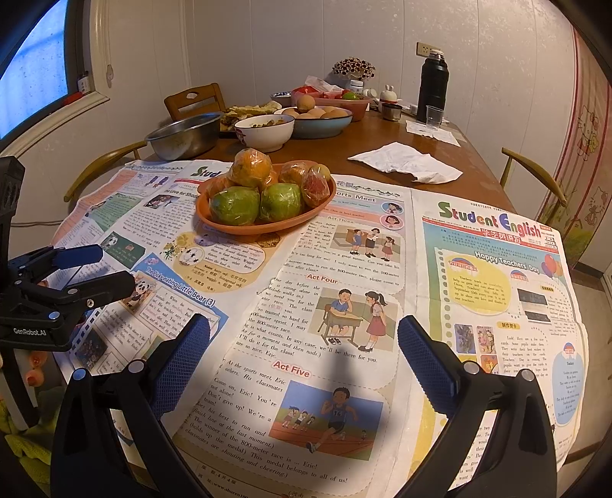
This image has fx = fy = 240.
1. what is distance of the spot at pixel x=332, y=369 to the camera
139 millimeters
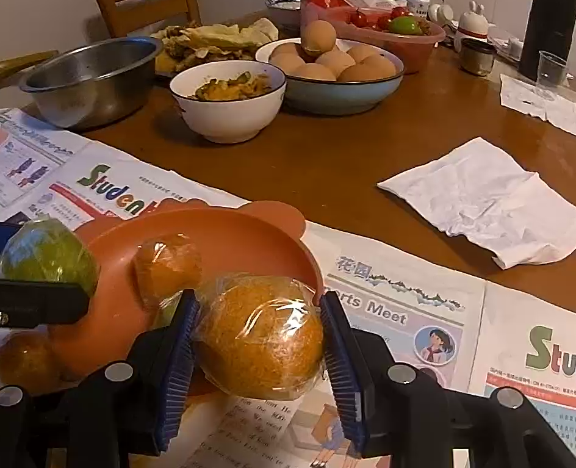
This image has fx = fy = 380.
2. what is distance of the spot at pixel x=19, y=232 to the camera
144 millimeters
